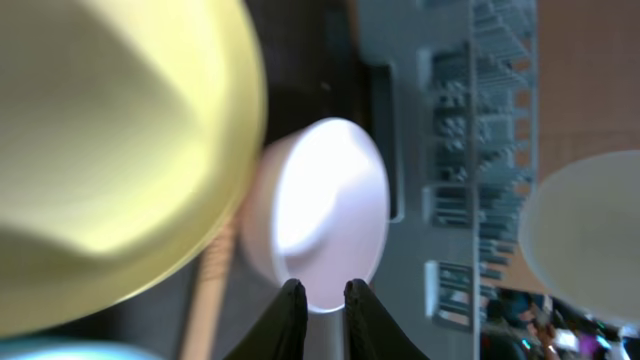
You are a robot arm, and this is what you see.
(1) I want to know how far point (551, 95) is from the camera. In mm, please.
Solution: 720 mm
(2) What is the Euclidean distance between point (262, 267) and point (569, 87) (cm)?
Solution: 81.1 cm
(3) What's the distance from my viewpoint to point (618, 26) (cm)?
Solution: 64.1 cm
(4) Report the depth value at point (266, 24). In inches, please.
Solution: 8.5 in
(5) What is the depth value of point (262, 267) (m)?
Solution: 0.183 m
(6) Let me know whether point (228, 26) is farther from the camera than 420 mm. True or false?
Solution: false
